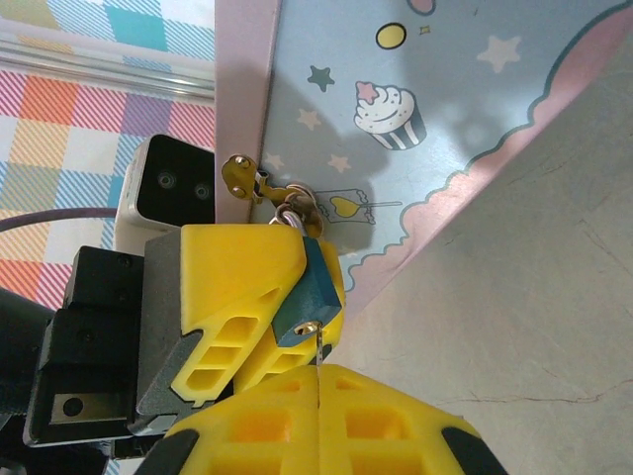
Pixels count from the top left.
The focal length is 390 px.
> Work out how far the pastel cartoon box located at column 445, row 130 is from the camera's viewpoint.
approximately 0.088 metres
> Work out how far the teal padlock located at column 309, row 289 is from the camera's viewpoint.
approximately 0.108 metres
> Work out how far the brass hasp located at column 242, row 178 is from the camera's viewpoint.
approximately 0.126 metres
> Work out how far the spot at column 267, row 374 is from the camera's viewpoint.
approximately 0.132 metres
> Work out how far the key located at column 318, row 348 is from the camera's viewpoint.
approximately 0.116 metres
> Work out how far the spot at column 146, row 31 is from the camera's viewpoint.
approximately 0.663 metres
> Given the spot at column 523, row 86 and the spot at column 124, row 297, return the one closer to the camera.
the spot at column 523, row 86
